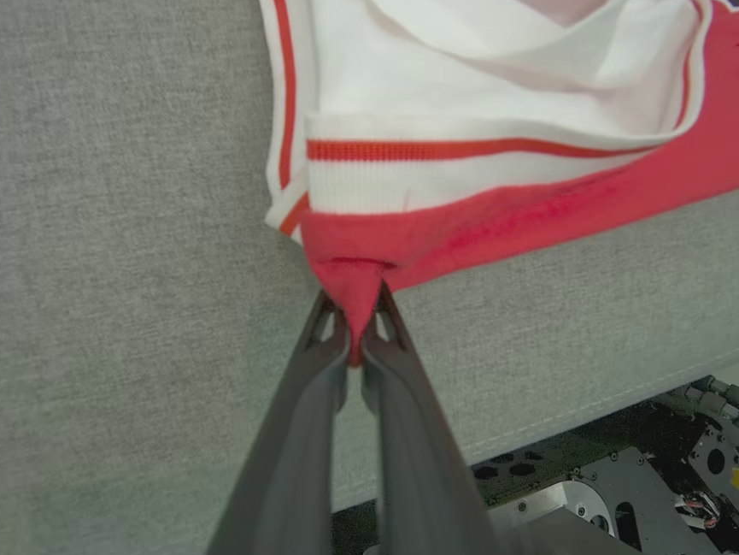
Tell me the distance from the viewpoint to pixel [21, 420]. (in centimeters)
approximately 11.5 centimeters
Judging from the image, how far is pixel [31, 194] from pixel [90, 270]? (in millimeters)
approximately 27 millimeters
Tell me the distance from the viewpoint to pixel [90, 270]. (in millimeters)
approximately 117 millimeters
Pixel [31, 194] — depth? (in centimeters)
approximately 11.1 centimeters
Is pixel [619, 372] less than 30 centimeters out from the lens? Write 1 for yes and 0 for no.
1
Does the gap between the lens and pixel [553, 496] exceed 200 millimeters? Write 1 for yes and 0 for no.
1
